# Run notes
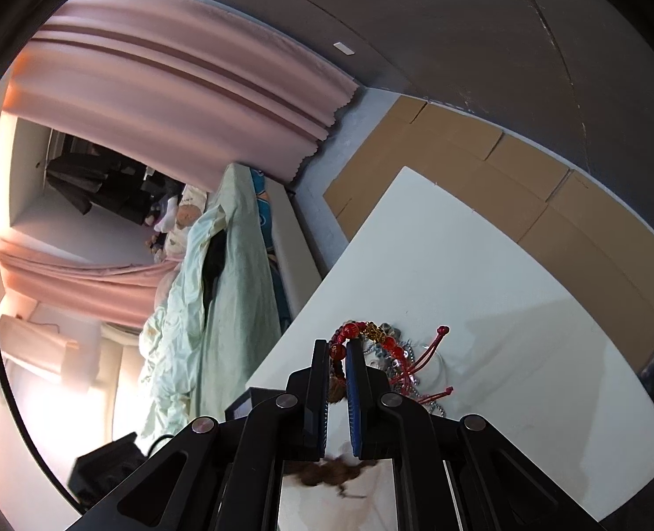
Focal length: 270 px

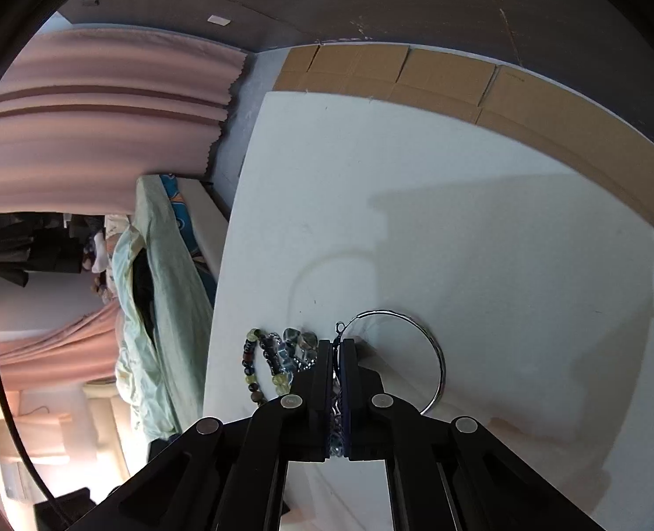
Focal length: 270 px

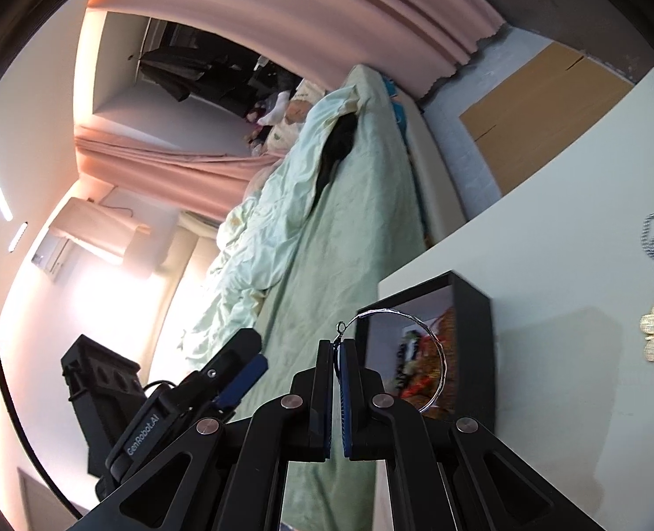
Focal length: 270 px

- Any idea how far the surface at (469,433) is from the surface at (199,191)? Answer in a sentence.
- Going straight from the surface at (469,433) to the surface at (199,191) covers 238.9 cm.
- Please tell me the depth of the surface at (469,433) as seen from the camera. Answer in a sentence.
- The scene depth at the surface at (469,433) is 5.8 cm.
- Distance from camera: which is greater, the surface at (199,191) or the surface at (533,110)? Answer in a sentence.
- As for the surface at (199,191) and the surface at (533,110), the farther away is the surface at (199,191).
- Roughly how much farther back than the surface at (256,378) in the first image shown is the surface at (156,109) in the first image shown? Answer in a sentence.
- The front-to-back separation from the surface at (256,378) in the first image shown back to the surface at (156,109) in the first image shown is 68.9 cm.
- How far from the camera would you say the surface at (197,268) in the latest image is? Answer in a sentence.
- The photo places the surface at (197,268) in the latest image at a depth of 218.4 cm.
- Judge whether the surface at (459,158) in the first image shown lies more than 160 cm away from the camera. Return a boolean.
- false
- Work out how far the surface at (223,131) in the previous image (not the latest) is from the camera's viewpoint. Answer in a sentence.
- In camera coordinates, the surface at (223,131) in the previous image (not the latest) has a depth of 138.4 cm.
